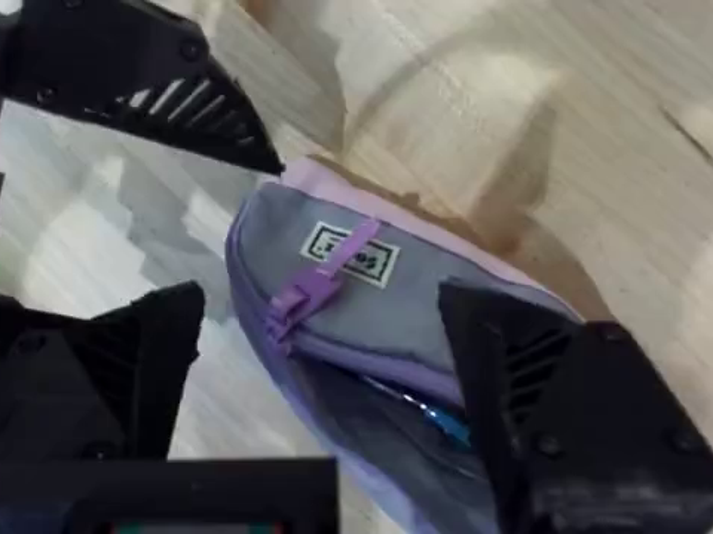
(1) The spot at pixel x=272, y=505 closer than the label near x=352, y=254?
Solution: yep
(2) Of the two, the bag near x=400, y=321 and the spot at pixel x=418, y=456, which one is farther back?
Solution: the spot at pixel x=418, y=456
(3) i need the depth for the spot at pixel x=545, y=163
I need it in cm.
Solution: around 25.2 centimeters
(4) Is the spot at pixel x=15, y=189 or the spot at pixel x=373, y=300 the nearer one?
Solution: the spot at pixel x=373, y=300
